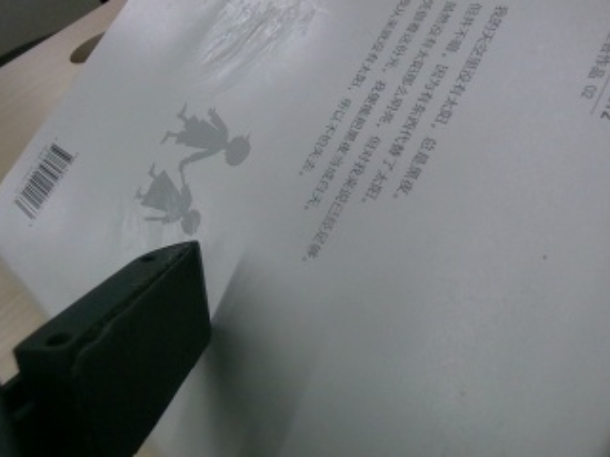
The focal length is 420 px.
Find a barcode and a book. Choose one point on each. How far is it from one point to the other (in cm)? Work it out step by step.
Barcode: pixel (46, 176), depth: about 14.7 cm
Book: pixel (443, 168), depth: about 9.3 cm
Gap across the image: about 13.2 cm
Depth gap = 14.7 - 9.3 = 5.4 cm
Distance = sqrt(gap across the image^2 + depth gap^2) = sqrt(13.2^2 + 5.4^2) = 14.3 cm
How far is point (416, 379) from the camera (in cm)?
8.3
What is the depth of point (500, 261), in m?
0.083
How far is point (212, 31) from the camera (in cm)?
13.3
